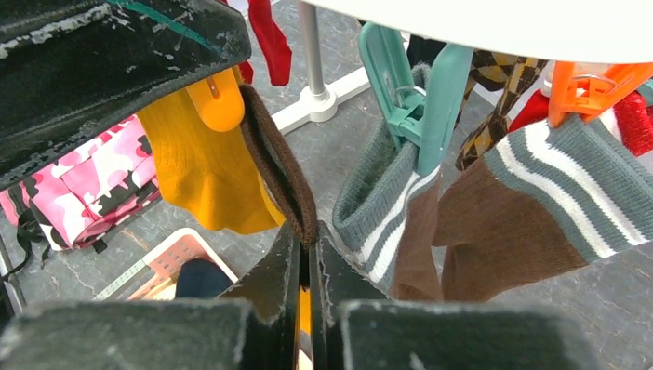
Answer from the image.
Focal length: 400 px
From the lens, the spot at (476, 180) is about 218 millimetres away.
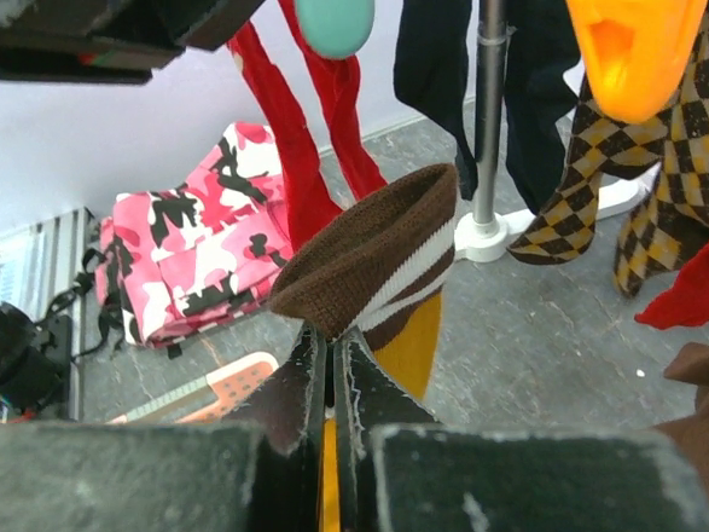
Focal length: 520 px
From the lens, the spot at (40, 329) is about 642 millimetres away.
